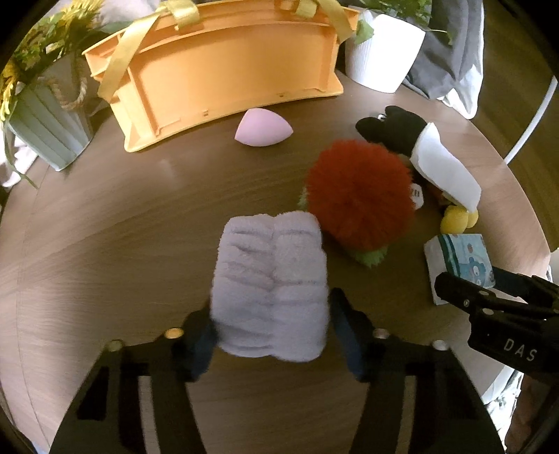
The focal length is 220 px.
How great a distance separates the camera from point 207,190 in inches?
6.67

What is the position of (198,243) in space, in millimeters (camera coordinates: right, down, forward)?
(-56, 4, 148)

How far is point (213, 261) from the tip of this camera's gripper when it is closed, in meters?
0.048

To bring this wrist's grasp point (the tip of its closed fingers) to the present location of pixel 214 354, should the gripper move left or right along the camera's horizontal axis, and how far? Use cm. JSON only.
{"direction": "left", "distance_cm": 3.8}

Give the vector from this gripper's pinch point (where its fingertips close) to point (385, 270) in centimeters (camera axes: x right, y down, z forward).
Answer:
(7.9, -1.1, 1.0)

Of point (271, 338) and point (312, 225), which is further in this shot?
point (312, 225)

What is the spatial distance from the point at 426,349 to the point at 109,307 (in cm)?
19.8

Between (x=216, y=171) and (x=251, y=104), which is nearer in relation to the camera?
(x=216, y=171)

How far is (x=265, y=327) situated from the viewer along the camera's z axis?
8.5cm

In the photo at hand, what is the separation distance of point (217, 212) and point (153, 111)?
137 mm

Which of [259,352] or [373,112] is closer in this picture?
[259,352]

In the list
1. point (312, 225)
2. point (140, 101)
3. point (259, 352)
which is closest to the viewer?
point (259, 352)

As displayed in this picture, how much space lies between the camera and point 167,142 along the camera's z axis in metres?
0.199

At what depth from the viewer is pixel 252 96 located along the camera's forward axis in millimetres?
209

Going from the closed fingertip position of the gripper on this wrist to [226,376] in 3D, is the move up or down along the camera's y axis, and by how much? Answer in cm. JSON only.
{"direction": "down", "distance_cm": 5.0}

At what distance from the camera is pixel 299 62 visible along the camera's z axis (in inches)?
7.29

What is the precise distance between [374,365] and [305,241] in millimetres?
64

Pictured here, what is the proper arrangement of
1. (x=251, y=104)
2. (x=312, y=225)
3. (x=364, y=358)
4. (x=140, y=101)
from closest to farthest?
(x=364, y=358) < (x=312, y=225) < (x=140, y=101) < (x=251, y=104)

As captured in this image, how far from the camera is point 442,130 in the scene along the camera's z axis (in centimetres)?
25.2

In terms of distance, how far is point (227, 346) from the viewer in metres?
0.088

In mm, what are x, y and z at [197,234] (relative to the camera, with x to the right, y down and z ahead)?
(-58, -2, 151)

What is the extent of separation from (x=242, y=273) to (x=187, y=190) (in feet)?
0.371

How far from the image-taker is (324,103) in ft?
0.789

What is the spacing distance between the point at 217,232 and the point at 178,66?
0.534ft

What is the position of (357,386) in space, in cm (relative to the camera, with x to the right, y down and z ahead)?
(5.1, 9.5, 10.6)

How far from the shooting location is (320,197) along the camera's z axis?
0.387 feet

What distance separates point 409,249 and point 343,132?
145mm
